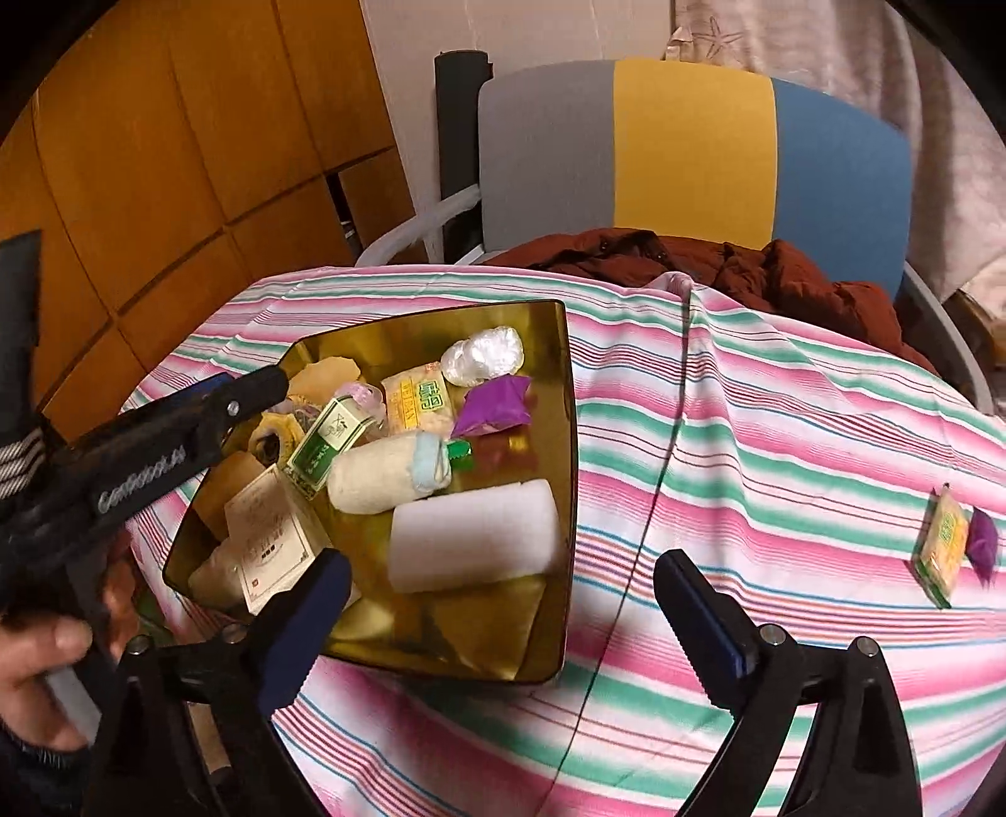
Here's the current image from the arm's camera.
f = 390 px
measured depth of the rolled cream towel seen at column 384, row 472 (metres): 0.218
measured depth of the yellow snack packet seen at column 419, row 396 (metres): 0.296
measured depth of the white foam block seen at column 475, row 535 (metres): 0.204
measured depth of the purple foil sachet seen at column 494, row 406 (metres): 0.265
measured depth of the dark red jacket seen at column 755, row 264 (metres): 0.561
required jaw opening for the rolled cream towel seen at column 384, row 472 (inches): 1.6
